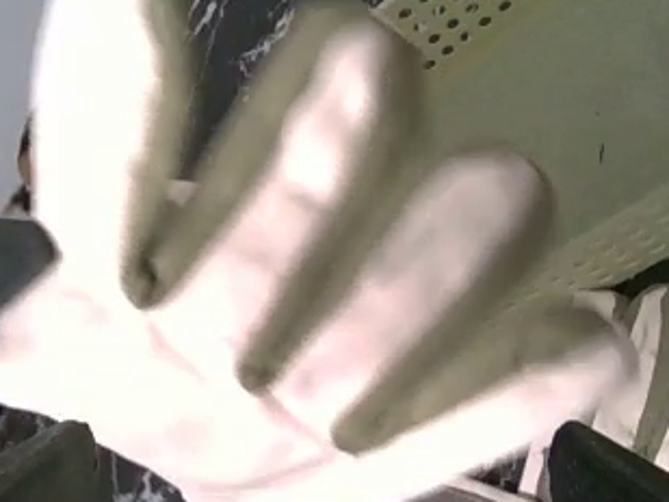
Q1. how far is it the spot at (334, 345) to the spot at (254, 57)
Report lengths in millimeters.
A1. 573 millimeters

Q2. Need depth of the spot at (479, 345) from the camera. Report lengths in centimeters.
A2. 18.4 centimeters

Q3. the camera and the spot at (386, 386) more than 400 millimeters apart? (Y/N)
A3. N

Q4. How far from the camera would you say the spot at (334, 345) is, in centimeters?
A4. 19.1 centimeters

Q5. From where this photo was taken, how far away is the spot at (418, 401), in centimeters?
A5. 18.8 centimeters

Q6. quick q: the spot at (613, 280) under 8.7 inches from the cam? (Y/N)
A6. N

